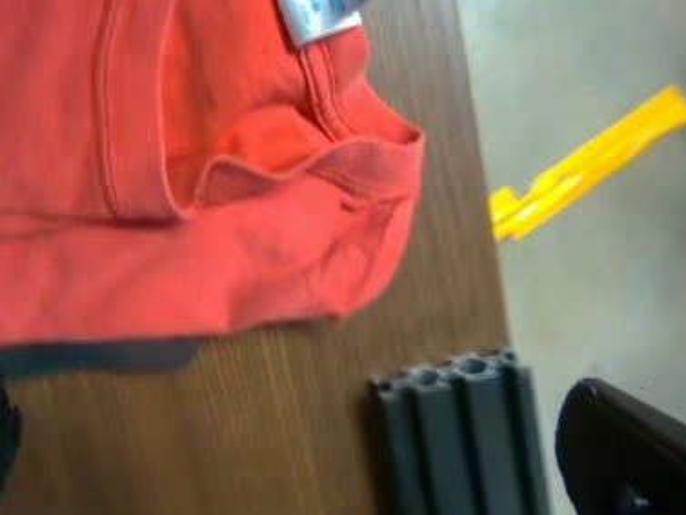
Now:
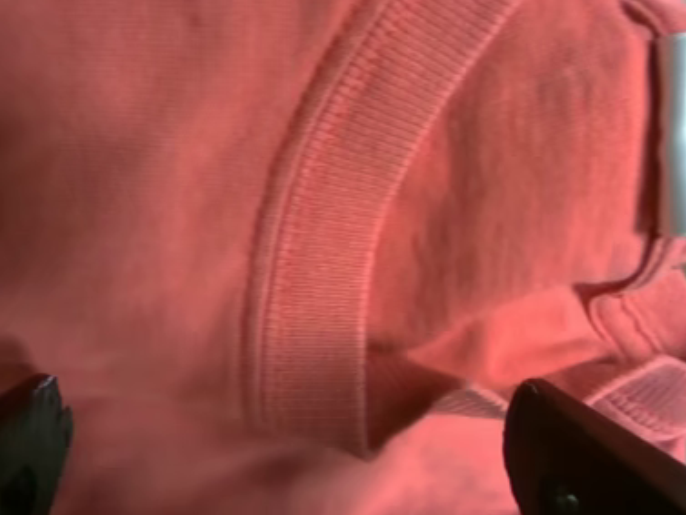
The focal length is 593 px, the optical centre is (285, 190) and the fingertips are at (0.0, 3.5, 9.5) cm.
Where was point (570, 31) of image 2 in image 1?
out of view
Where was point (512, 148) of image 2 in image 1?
[209, 25]
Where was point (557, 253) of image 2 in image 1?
[248, 73]
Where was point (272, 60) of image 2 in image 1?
[77, 10]
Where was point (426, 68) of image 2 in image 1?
out of view
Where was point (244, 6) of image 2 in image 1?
out of view
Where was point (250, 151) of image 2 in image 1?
[78, 59]
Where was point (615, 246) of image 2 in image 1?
[279, 63]
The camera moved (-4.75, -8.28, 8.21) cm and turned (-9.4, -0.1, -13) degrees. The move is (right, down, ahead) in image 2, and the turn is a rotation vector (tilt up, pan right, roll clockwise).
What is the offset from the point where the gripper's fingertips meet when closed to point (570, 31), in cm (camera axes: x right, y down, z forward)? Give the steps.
In image 1: out of view, so can't triangulate
Depth by eye ≈ 9.7 cm
Right of the camera = (x - centre x) * depth / focal length = (570 - 285) * 9.7 / 593 = 4.7 cm
Down from the camera = (y - centre y) * depth / focal length = (31 - 190) * 9.7 / 593 = -2.6 cm
From the fingertips = (right, down, depth) - fingertips = (4.7, -2.6, 9.7) - (0.0, 3.5, 9.5) = (4.7, -6.1, 0.2) cm
Between the fingers? no
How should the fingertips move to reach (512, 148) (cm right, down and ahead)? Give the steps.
In image 1: (209, 25)
Lens distortion: small
With the camera's turn undone = (209, 25) rotated by (9.4, 0.1, 13) degrees = (258, -99)
Disparity in x = 258 - 512 = -254 px
Pixels from centre = 258 - 285 = -27 px
Depth = (focal length * move right - pixels from centre * move ahead) / disparity = (593 * (-4.75) - (-27) * 8.21) / (-254) = (-2816.75 - (-221.67)) / (-254) = -2595.08 / (-254) = 10.2 cm
Right of the camera = (x - centre x) * depth / focal length = (512 - 285) * 10.2 / 593 = 3.9 cm
Down from the camera = (y - centre y) * depth / focal length = (148 - 190) * 10.2 / 593 = -0.7 cm
From the fingertips = (right, down, depth) - fingertips = (3.9, -0.7, 10.2) - (0.0, 3.5, 9.5) = (3.9, -4.2, 0.7) cm
Between the fingers? no
